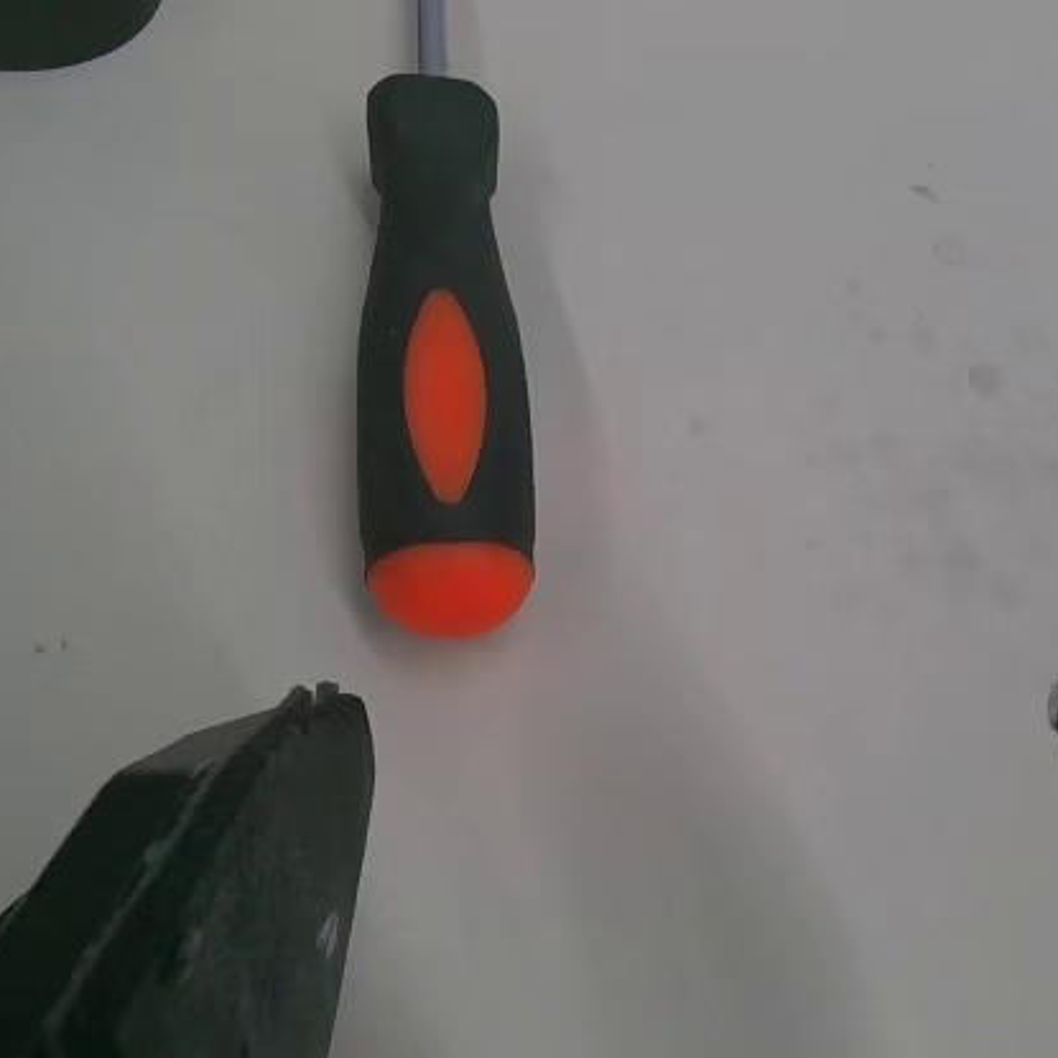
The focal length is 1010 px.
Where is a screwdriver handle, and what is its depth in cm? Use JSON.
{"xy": [444, 383], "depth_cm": 13.6}
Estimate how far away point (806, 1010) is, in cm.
13.1
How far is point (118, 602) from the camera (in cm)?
13.5
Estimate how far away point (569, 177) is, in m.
0.176
